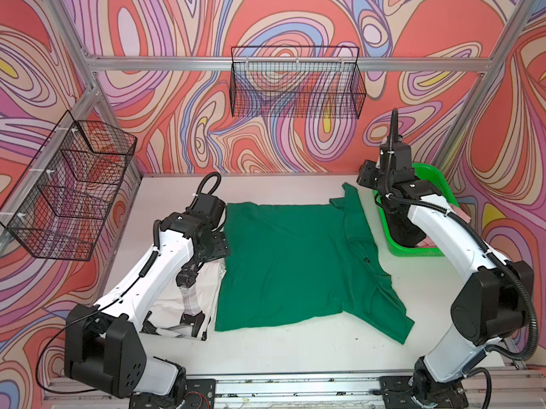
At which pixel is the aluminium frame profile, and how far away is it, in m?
(92, 80), 0.938 m
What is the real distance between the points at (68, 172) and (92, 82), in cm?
31.8
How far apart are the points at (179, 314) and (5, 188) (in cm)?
49.0
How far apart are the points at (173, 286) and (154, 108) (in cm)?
60.1
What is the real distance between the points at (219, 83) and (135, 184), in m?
0.567
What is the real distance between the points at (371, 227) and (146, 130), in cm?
87.5
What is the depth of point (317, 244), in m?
1.026
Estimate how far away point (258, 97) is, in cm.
104.7
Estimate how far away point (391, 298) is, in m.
0.892
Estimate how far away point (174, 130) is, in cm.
112.8
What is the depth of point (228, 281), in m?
0.940
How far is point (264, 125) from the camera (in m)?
1.125
